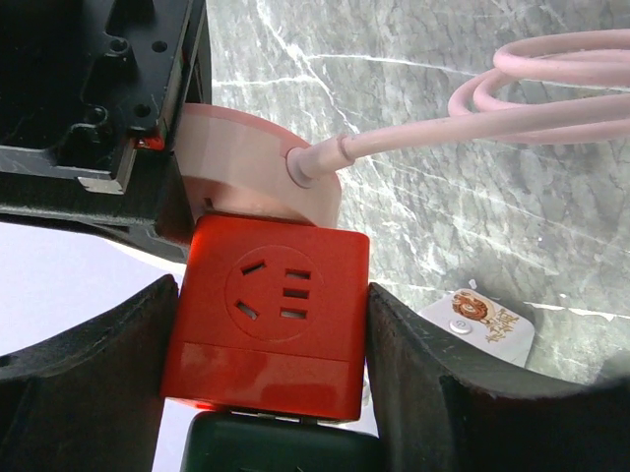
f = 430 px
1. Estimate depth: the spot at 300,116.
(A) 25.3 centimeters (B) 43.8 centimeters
(B)
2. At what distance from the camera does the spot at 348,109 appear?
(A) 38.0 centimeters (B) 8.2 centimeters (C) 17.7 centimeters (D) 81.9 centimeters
(A)
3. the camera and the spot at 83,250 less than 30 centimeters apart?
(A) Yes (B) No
(B)
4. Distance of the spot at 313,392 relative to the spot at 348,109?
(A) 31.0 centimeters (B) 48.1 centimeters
(A)
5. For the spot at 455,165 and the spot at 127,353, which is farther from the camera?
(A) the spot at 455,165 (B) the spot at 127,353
(A)
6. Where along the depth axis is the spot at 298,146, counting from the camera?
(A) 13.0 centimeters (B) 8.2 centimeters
(A)
